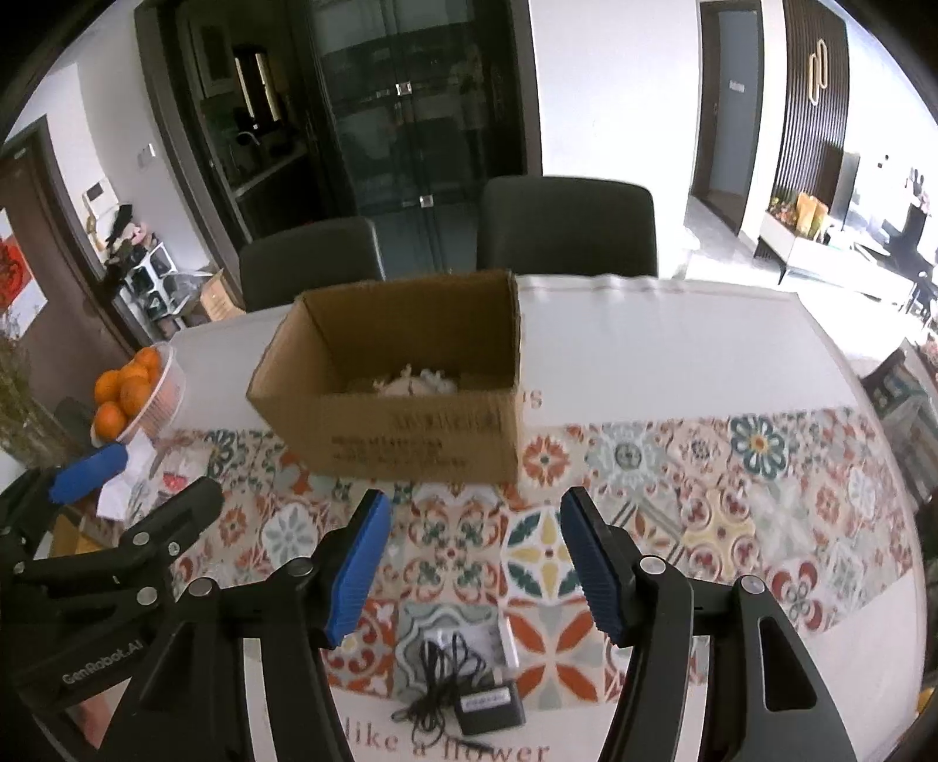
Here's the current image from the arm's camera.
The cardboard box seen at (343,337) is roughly 20.0 cm across.
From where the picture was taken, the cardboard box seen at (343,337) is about 40.0 cm away.
